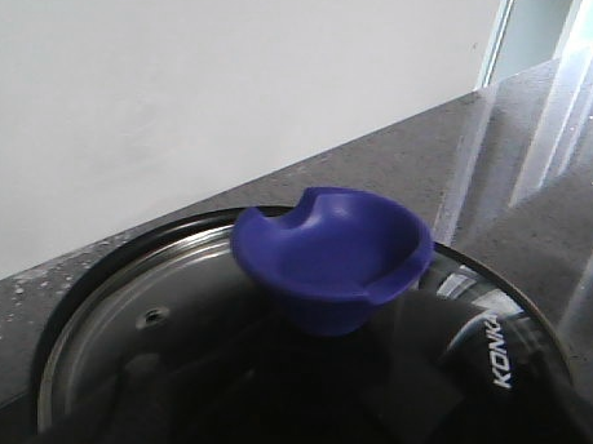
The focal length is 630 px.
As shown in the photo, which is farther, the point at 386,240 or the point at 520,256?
the point at 520,256

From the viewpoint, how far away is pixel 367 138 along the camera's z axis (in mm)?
665

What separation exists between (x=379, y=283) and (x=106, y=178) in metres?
0.310

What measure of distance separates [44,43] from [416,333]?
281 millimetres

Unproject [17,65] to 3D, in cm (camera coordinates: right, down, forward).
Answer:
(-15.4, -8.7, 37.0)

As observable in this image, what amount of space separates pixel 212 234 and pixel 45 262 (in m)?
0.223

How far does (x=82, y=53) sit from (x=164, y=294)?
214mm

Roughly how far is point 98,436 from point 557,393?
0.064 metres

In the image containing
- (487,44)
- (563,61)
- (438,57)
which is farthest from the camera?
(563,61)

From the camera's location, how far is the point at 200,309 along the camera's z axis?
23.6 centimetres

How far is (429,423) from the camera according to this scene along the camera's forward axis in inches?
7.26

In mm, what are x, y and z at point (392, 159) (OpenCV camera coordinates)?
(96, -63, 634)

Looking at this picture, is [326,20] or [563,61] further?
[563,61]

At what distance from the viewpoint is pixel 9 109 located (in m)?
0.377

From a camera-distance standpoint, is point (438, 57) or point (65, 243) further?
point (438, 57)

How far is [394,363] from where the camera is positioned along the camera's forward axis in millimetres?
202

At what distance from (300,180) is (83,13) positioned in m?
0.245

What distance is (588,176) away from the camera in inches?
26.05

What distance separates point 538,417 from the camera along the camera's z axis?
94mm

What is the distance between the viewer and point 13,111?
37.9 cm

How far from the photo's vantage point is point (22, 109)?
382mm

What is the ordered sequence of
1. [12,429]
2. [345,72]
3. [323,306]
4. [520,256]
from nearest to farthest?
1. [323,306]
2. [12,429]
3. [520,256]
4. [345,72]

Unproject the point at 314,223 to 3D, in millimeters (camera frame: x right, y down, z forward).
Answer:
(6, 1, 210)
